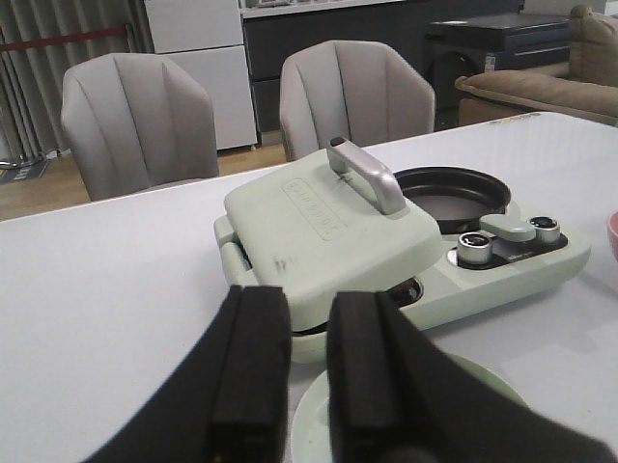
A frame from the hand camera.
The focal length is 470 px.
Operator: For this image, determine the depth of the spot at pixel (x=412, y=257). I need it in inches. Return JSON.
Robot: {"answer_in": 15.9}
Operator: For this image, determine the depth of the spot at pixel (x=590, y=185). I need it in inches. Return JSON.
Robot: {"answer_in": 29.7}
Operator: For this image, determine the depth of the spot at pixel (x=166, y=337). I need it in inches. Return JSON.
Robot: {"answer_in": 19.9}
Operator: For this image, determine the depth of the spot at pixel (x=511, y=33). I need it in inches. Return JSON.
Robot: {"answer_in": 78.1}
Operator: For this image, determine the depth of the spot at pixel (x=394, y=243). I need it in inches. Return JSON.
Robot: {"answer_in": 16.0}
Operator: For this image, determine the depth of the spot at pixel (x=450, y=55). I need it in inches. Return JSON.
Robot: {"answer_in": 89.5}
